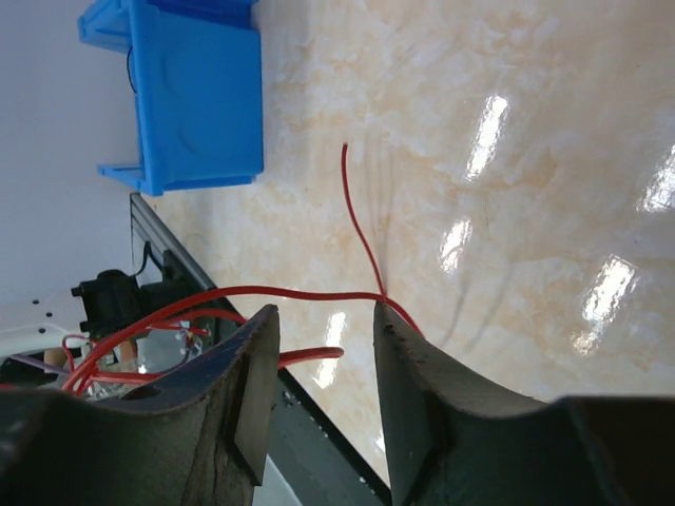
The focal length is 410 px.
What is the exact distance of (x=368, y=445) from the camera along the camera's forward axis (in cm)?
35.3

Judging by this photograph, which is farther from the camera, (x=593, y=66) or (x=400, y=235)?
(x=400, y=235)

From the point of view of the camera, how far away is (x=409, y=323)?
0.29 meters

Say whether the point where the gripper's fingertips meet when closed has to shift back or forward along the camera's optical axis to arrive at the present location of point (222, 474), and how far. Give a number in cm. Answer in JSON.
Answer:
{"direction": "back", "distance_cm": 8.0}

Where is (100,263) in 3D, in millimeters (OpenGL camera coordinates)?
(-479, -13, -830)

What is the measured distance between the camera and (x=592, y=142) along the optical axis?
185mm

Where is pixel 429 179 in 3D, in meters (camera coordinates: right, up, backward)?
(0.058, 0.048, -0.258)

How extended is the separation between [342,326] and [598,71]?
0.25 metres

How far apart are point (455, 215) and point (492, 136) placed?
0.05 m

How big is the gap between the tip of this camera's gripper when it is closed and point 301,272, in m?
0.24

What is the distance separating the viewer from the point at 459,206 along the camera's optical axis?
0.802 feet

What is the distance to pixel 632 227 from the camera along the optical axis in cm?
17.9

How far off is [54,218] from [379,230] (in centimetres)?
69.9

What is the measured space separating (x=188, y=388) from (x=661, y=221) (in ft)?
0.63

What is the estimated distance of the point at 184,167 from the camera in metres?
0.35

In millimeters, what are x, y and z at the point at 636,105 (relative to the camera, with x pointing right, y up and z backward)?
(125, 63, -171)

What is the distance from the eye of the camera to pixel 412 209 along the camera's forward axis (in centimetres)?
27.3

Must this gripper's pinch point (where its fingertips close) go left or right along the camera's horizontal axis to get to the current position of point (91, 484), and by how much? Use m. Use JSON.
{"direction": "left", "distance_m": 0.019}

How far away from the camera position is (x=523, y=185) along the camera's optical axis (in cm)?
21.3

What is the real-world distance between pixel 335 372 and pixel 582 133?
27.0 cm

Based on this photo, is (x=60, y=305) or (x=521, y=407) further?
(x=60, y=305)

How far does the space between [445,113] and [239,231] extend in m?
0.29

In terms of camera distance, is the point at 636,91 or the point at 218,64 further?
the point at 218,64

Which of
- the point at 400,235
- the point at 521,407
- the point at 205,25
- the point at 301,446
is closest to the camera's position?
the point at 521,407

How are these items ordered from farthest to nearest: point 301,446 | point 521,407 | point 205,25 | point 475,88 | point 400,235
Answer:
point 301,446
point 205,25
point 400,235
point 475,88
point 521,407

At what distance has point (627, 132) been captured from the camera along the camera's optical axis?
17.5 centimetres

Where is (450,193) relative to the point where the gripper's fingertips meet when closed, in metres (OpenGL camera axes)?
(0.072, 0.058, -0.099)
